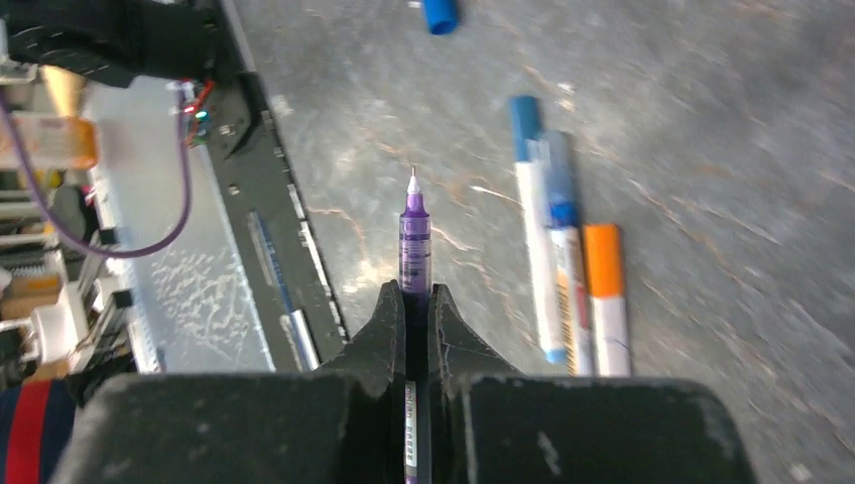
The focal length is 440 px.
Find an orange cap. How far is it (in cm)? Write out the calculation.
Position in the image: (601, 236)
Edges: (600, 225), (606, 297)
Size in pixels = √((606 - 600)² + (297 - 225)²) = 72 px
Real size ≈ 3.0 cm
Distance from the camera = focal length · real size / size in pixels = 440 · 3.0 / 72 = 18.3 cm
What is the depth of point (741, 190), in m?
0.15
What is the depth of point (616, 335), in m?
0.18
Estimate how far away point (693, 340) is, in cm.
16.9
